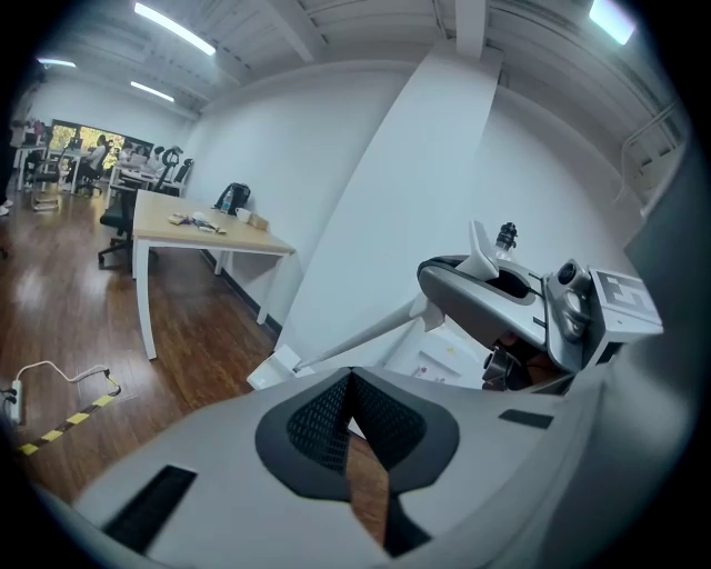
I'd like the distance from the camera to point [274, 133].
About 1.33 meters.
Which object has the greater depth, point [402, 205] or point [319, 175]?
Point [319, 175].
How far into the scene is point [279, 131], counting from the camera?
About 1.31 meters.
Check: point [277, 312] nearer than 0.74 meters to camera?
No.
I want to know how far point [259, 265] is from the camera.
About 1.41 meters.
What distance separates point [400, 298] from the camera?
About 0.76 meters.
